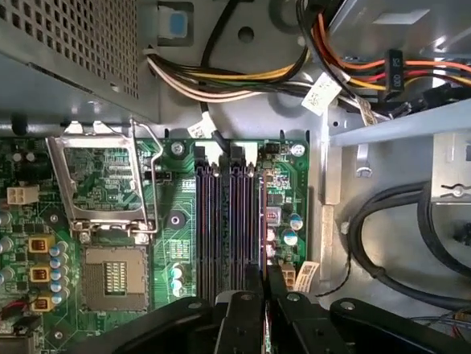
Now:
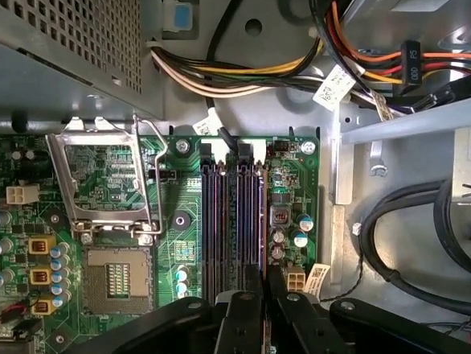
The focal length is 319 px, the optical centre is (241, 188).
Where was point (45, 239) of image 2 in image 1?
[44, 238]
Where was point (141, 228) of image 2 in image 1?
[137, 228]
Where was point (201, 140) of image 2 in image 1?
[195, 143]
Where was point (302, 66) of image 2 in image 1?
[292, 72]
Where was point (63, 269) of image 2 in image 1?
[62, 267]
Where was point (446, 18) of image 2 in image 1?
[426, 28]
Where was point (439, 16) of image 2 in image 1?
[419, 27]
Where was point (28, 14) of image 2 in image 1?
[37, 31]
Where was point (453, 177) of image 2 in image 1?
[433, 178]
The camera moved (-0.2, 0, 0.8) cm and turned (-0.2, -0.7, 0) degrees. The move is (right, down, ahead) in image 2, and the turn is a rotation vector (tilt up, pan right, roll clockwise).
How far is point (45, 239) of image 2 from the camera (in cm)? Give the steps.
Match in image 1: (44, 238)
Lens distortion: small
Corrected for the turn = (44, 238) rotated by (0.2, 0.7, 0) degrees = (49, 236)
Shift in x = 49 - 45 = 4 px, too small to triangulate
Estimated depth ≈ 18.0 cm
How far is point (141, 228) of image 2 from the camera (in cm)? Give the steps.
Match in image 1: (137, 228)
Lens distortion: small
Corrected for the turn = (137, 228) rotated by (0.2, 0.7, 0) degrees = (141, 227)
Shift in y = 227 - 228 = -1 px, too small to triangulate
Estimated depth ≈ 18.3 cm
